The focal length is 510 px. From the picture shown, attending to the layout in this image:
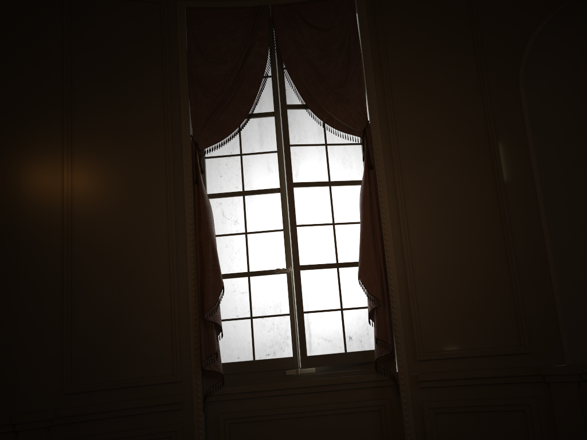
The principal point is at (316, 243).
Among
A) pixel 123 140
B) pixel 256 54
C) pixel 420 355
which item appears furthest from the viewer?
pixel 256 54

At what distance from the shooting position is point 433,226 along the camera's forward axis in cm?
345

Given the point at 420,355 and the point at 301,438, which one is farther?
the point at 301,438

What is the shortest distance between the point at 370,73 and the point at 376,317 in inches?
69.8

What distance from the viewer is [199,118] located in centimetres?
371

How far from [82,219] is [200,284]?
88 centimetres

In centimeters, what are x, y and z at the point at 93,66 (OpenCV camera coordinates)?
(-157, -124, 358)

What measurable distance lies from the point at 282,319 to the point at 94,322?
1.26 meters

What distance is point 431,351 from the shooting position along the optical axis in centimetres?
334

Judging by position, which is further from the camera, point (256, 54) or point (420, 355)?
point (256, 54)

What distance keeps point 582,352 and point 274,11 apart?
325 cm

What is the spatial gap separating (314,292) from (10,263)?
1.95 metres

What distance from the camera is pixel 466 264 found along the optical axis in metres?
3.34

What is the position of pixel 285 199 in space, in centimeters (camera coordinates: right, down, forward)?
(-24, -33, 384)

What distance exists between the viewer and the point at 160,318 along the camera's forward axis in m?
3.39

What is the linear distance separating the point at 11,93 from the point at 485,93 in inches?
123

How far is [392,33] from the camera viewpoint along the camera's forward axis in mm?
3744

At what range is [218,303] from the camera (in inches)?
136

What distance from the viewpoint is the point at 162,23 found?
378cm

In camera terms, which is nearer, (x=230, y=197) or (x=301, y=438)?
(x=301, y=438)

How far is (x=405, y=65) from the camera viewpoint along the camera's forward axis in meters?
3.68

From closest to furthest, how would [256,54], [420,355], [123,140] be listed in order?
[420,355] → [123,140] → [256,54]

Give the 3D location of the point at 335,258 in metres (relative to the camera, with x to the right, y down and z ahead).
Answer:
(0.13, 0.11, 3.71)
